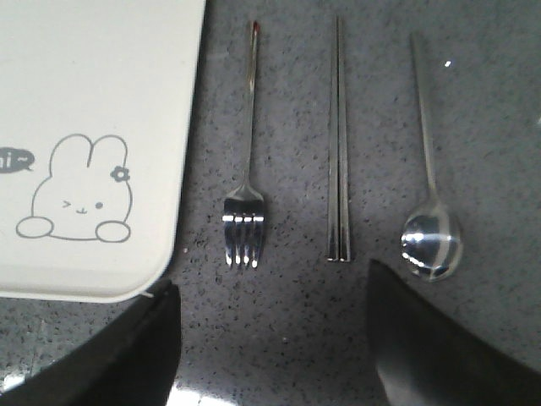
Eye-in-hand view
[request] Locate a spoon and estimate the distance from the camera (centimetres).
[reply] 431,229, 25.6 centimetres
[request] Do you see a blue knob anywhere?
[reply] no
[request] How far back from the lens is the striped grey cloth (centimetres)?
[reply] not visible
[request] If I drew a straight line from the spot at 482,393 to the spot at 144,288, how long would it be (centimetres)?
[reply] about 20.2 centimetres
